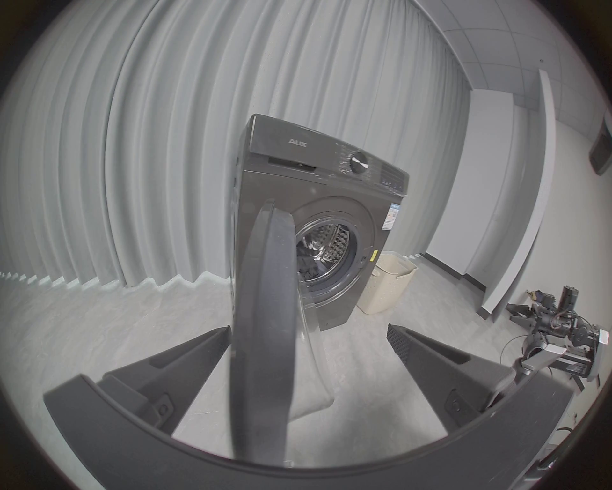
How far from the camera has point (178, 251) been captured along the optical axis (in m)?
0.814

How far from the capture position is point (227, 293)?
3.033 ft

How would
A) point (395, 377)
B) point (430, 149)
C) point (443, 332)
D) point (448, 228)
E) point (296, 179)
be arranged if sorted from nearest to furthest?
1. point (296, 179)
2. point (395, 377)
3. point (443, 332)
4. point (430, 149)
5. point (448, 228)

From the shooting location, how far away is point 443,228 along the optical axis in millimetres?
2030

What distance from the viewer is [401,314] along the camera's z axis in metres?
1.067

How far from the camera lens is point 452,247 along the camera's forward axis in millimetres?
1916

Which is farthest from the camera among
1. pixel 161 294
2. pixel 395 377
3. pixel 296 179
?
pixel 161 294

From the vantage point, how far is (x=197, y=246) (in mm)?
867

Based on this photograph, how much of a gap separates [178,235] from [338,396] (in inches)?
43.07

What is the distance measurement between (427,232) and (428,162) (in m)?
1.052

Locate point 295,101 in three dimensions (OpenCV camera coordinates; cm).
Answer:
(-5.3, -77.6, 72.7)

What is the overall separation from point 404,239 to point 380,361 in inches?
60.32

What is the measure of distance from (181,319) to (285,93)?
1.256m

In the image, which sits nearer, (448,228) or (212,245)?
(212,245)

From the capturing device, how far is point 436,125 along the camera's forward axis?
1.173 meters

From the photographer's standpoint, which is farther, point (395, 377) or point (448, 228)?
point (448, 228)

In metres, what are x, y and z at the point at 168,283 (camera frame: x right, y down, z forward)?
(-0.848, 0.242, 0.832)

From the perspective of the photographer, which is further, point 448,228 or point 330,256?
point 448,228

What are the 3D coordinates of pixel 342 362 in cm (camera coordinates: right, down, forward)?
(17.9, 56.3, 68.2)

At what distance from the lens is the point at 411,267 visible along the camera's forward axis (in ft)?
3.447

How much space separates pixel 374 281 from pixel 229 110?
1.186 m

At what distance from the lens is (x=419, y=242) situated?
2.069 metres

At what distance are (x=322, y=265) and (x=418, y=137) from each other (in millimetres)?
1471
